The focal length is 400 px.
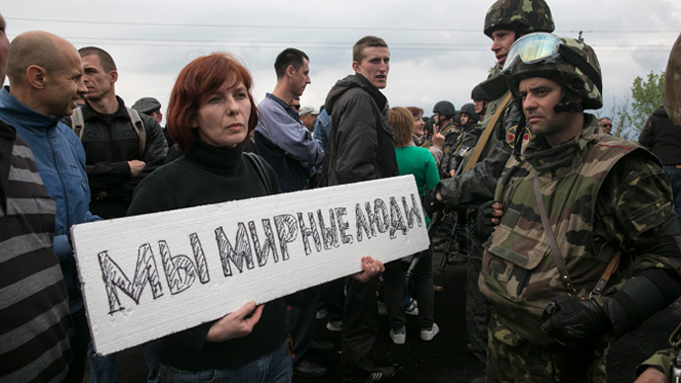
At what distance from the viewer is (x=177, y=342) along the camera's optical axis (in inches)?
60.0

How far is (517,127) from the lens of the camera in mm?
2338

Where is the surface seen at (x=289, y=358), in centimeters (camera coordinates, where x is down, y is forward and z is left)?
(76, 182, 23)

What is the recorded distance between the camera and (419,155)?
13.4ft

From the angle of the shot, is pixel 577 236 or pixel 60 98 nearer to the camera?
pixel 577 236

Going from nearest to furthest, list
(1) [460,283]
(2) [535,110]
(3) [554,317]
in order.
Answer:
1. (3) [554,317]
2. (2) [535,110]
3. (1) [460,283]

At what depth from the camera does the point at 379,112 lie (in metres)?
3.22

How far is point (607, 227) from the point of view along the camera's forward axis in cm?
168

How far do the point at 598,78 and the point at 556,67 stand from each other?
0.81ft

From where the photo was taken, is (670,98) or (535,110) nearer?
(670,98)

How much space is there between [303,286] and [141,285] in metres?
0.64

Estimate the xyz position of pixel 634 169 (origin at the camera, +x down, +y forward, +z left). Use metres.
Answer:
(-0.09, 1.64, -1.21)

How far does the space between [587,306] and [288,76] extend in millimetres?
3373

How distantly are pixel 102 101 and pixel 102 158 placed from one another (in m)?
0.46

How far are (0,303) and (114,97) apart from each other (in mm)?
2455

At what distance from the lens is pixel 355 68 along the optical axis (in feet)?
12.0

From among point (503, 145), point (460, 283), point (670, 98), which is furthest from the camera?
point (460, 283)

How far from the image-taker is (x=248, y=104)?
5.82 feet

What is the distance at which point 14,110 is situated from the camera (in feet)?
6.33

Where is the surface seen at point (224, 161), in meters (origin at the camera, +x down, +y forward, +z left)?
(-0.13, 1.67, 0.48)

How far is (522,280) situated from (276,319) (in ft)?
3.68

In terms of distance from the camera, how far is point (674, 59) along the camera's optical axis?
4.20ft
